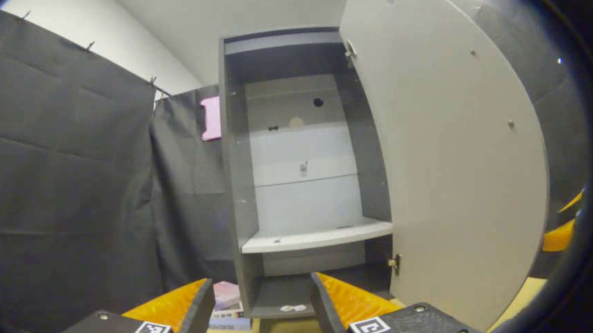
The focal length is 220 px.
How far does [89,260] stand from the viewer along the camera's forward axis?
1.714 ft

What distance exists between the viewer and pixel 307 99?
0.677 metres

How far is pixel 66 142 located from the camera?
1.801 feet

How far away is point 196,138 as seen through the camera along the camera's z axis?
1063mm

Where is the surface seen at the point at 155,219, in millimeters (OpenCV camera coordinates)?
(-682, 307, 888)

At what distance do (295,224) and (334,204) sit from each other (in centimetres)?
13.2

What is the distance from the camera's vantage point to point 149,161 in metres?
0.982

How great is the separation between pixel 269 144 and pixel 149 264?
0.892m

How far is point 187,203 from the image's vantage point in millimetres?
926

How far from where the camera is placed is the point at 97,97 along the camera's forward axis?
74.1 cm

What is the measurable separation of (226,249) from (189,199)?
32.2cm

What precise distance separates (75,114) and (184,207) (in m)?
0.781

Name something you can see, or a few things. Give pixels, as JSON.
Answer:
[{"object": "white shelf", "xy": [316, 236]}, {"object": "grey cabinet", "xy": [234, 188]}]

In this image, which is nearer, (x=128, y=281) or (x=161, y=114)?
(x=128, y=281)

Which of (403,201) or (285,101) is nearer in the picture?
(403,201)

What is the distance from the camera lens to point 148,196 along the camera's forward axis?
3.045 feet

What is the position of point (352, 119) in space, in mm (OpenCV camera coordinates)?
(173, -158, 635)

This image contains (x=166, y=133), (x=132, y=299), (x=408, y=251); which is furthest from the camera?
(x=166, y=133)
